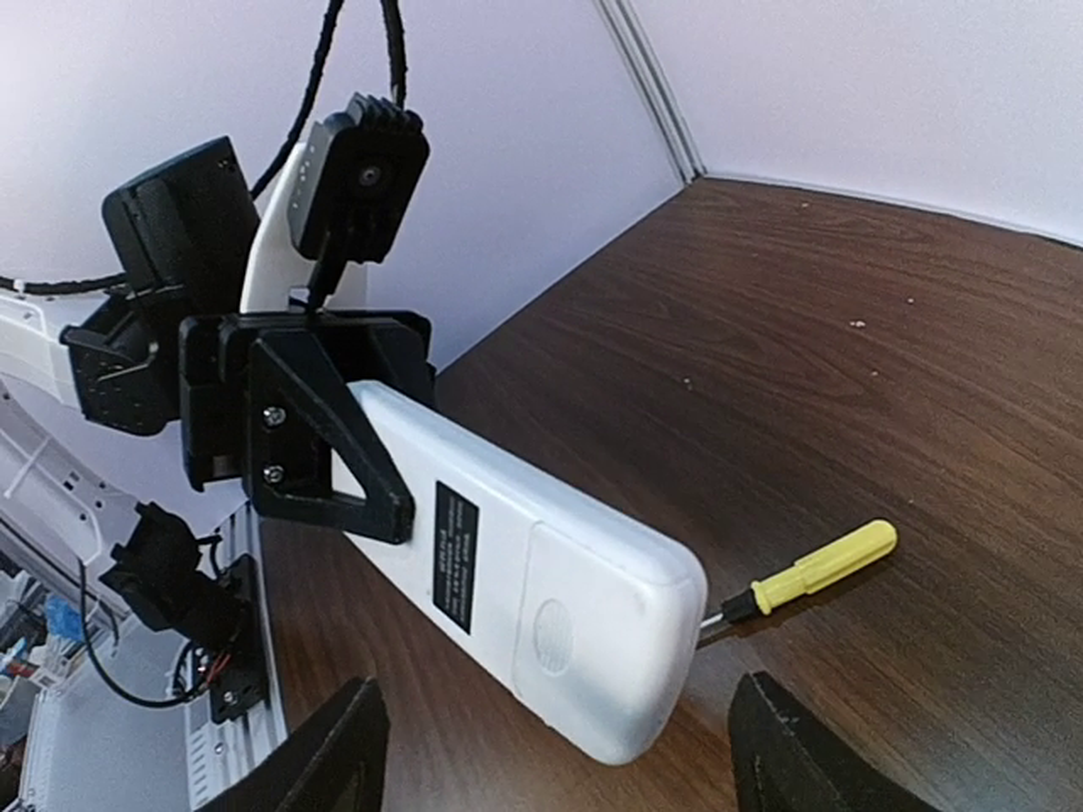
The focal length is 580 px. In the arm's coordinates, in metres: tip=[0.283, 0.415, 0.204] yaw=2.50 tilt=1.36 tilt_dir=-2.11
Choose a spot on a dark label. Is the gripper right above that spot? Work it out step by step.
Dark label: pixel (456, 555)
Spot straight below the gripper: (600, 738)
Offset right in the picture: about -0.027 m
Offset up in the picture: about 0.044 m
Picture right, in the arm's axes = (cos(yaw), sin(yaw)) = (cos(2.50), sin(2.50)) = (-0.801, 0.598)
Picture up, in the arm's axes = (-sin(yaw), cos(yaw)) = (-0.598, -0.801)
Move = offset right * picture right + offset up * picture up = -0.027 * (-0.801, 0.598) + 0.044 * (-0.598, -0.801) = (-0.005, -0.051) m
New position = tip + move = (0.283, 0.415) + (-0.005, -0.051) = (0.278, 0.364) m
Distance to move = sqrt((-0.005)^2 + (-0.051)^2) = 0.051 m
Lined up (within 0.02 m)? 0.051 >= 0.02, so no
